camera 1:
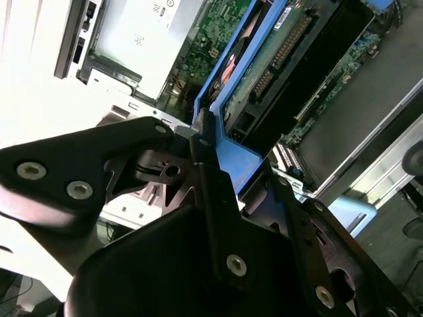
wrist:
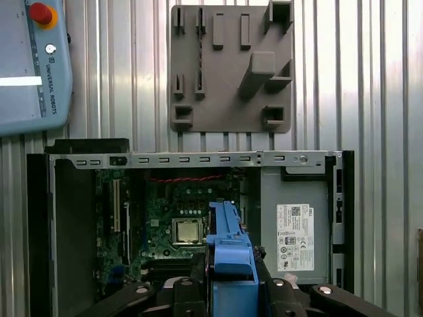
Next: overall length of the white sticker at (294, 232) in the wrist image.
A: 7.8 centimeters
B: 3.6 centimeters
A
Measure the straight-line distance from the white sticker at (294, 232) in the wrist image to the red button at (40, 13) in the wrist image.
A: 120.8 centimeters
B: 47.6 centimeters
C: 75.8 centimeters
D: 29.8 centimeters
B
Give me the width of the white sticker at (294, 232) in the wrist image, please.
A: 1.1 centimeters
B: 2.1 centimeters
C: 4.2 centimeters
C
